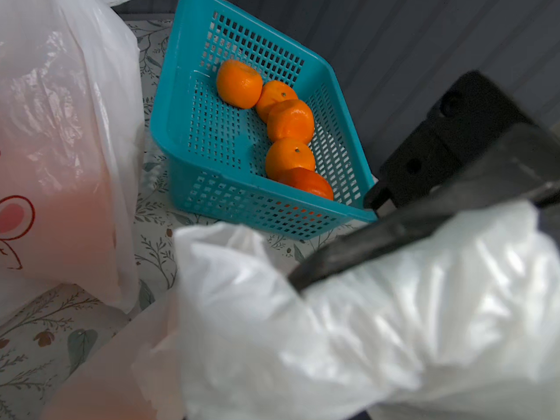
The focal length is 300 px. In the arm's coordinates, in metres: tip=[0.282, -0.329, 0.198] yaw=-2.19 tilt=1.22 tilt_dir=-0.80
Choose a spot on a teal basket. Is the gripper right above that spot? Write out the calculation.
Teal basket: at (214, 142)
Where the gripper would land: (273, 399)
Error right in the picture ≈ -0.015 m
Error up in the picture ≈ 0.348 m
Picture right, in the arm's axes = (cos(yaw), sin(yaw)) = (cos(-2.19), sin(-2.19)) = (-0.580, -0.814)
Picture up, in the arm's axes = (-sin(yaw), cos(yaw)) = (0.814, -0.580)
Move = error right · picture right + error up · picture up = -0.015 · (-0.580, -0.814) + 0.348 · (0.814, -0.580) = (0.292, -0.190) m
New position = tip + move = (0.282, -0.329) + (0.292, -0.190) = (0.574, -0.519) m
Length of the move = √(0.292² + (-0.190)²) = 0.348 m
Lined up (within 0.02 m)? 0.348 ≥ 0.02, so no
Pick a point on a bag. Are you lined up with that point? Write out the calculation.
Bag: at (0, 125)
Where the gripper would land: (273, 399)
Error right in the picture ≈ -0.147 m
Error up in the picture ≈ 0.131 m
Picture right, in the arm's axes = (cos(yaw), sin(yaw)) = (cos(-2.19), sin(-2.19)) = (-0.580, -0.814)
Picture up, in the arm's axes = (-sin(yaw), cos(yaw)) = (0.814, -0.580)
Move = error right · picture right + error up · picture up = -0.147 · (-0.580, -0.814) + 0.131 · (0.814, -0.580) = (0.192, 0.044) m
New position = tip + move = (0.282, -0.329) + (0.192, 0.044) = (0.474, -0.285) m
Length of the move = √(0.192² + 0.044²) = 0.197 m
Lined up (within 0.02 m)? 0.197 ≥ 0.02, so no
